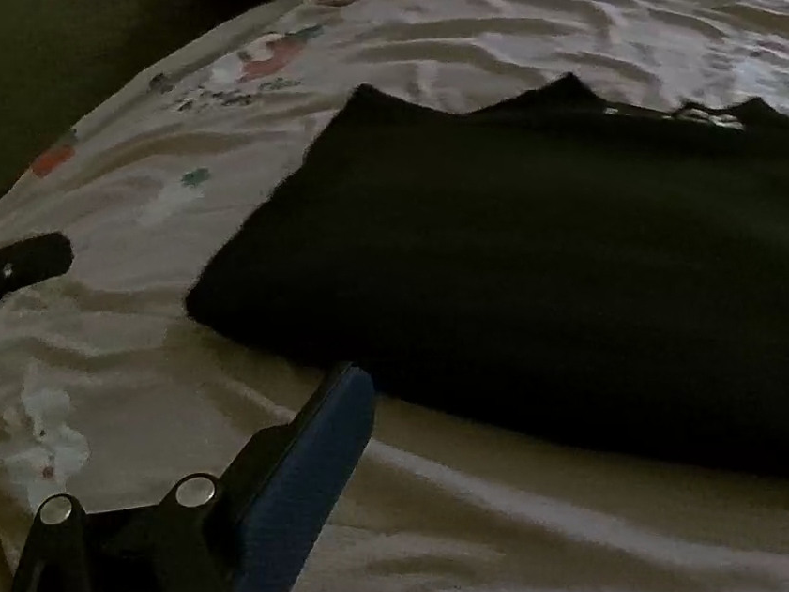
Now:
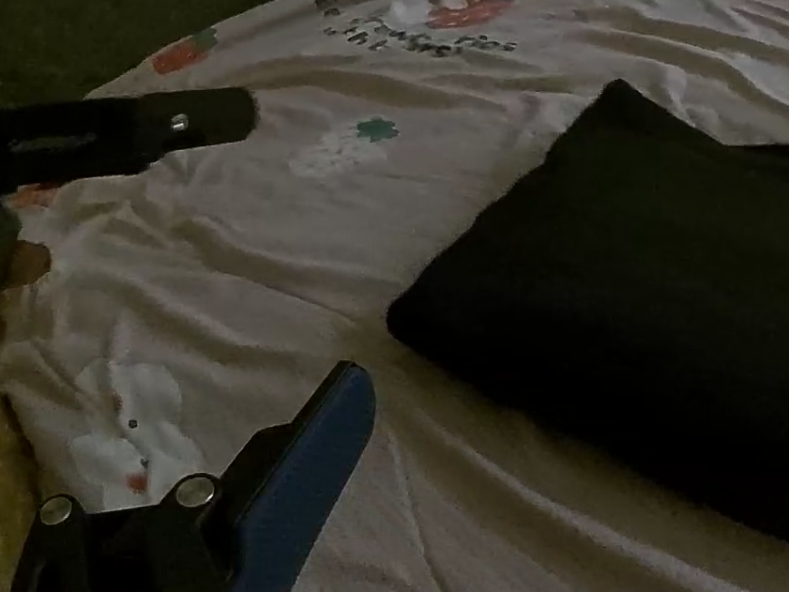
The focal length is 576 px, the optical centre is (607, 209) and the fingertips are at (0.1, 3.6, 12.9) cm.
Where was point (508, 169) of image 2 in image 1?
[287, 181]
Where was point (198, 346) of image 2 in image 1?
[75, 365]
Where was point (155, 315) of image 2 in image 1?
[49, 354]
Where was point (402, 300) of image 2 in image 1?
[191, 298]
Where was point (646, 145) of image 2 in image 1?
[376, 133]
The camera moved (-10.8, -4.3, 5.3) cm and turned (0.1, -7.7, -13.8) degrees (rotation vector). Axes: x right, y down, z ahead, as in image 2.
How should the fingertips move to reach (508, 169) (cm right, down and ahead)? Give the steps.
Match in image 1: (287, 181)
Lens distortion: too large to triangulate
Depth by eye ≈ 34.0 cm
Right of the camera = (x - centre x) · depth / focal length = (508 - 607) · 34.0 / 576 = -5.8 cm
Down from the camera = (y - centre y) · depth / focal length = (169 - 209) · 34.0 / 576 = -2.4 cm
Offset = (right, down, depth) - fingertips = (-5.8, -2.4, 34.0) - (0.1, 3.6, 12.9) = (-5.9, -6.0, 21.1) cm
Between the fingers? no
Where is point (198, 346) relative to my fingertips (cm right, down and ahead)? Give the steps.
Match in image 1: (75, 365)
Lens distortion: too large to triangulate
Depth by eye ≈ 21.3 cm
Right of the camera ≈ -19.0 cm
Down from the camera ≈ 6.4 cm
Offset = (right, down, depth) - fingertips = (-19.0, 6.4, 21.3) - (0.1, 3.6, 12.9) = (-19.1, 2.8, 8.4) cm
Between the fingers? no
